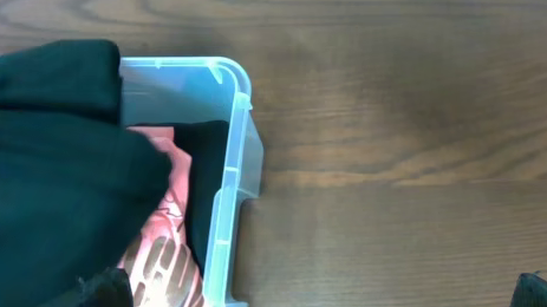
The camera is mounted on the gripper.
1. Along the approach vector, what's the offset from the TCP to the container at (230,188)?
~0.162 meters
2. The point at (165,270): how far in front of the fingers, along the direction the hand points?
~0.169 meters
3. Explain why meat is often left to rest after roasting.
Resting helps the meat hold on to its juices when it is sliced.
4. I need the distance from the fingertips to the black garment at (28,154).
~0.288 meters
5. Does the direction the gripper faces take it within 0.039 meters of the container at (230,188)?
no
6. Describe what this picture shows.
A translucent plastic bin holding dark and pink fabric items sits on a brown wooden surface, with more dark fabric in the foreground at the left.
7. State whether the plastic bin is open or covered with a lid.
Open, with no lid
